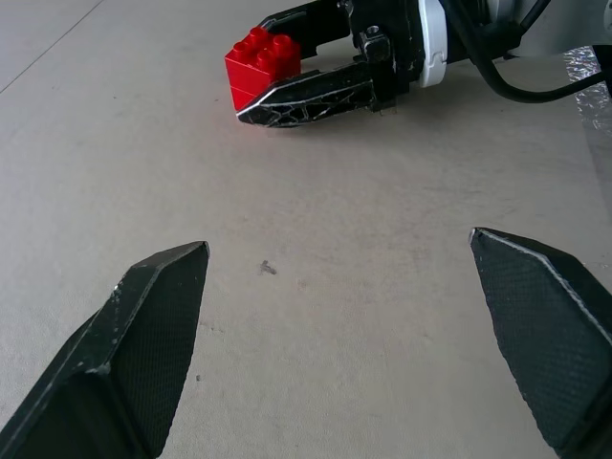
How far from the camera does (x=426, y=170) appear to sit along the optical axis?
209mm

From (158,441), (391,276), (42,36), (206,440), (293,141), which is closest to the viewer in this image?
(158,441)

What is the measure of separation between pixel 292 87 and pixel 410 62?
0.063m

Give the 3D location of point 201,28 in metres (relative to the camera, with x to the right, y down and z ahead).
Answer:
(-0.087, -0.169, 0.311)

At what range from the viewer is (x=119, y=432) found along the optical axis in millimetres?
61

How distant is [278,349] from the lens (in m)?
0.154

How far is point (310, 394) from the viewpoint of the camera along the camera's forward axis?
0.472 ft

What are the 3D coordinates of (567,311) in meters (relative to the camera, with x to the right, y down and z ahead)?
(0.046, 0.014, 0.065)

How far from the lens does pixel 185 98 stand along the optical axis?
10.11 inches

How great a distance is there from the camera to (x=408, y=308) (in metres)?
0.162

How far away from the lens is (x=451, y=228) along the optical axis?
0.611 ft

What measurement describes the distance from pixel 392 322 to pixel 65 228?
0.170m

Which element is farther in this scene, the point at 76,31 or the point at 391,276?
the point at 76,31

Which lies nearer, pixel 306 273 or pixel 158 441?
pixel 158 441

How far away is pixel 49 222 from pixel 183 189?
71 mm

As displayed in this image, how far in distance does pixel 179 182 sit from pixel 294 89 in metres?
0.081

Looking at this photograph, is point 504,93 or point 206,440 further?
point 504,93

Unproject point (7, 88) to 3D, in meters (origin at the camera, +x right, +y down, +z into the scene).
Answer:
(-0.219, -0.105, 0.272)

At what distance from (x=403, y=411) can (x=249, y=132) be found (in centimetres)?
17.4

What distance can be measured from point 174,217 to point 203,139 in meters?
0.061

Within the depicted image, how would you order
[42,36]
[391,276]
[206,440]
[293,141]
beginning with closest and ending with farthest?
[206,440]
[391,276]
[293,141]
[42,36]

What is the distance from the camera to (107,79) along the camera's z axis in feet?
0.900

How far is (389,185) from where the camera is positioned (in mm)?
204
